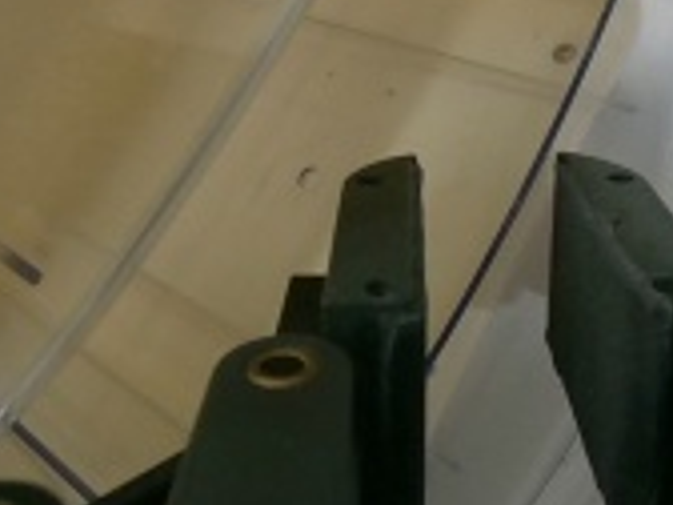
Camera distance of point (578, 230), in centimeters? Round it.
9 cm
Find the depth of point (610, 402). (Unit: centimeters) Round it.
8 cm
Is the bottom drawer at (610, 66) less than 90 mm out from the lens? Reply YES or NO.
NO
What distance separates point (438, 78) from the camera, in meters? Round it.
0.20 m
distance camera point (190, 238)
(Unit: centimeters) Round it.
22 cm
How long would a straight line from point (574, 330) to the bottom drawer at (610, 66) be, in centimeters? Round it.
10 cm
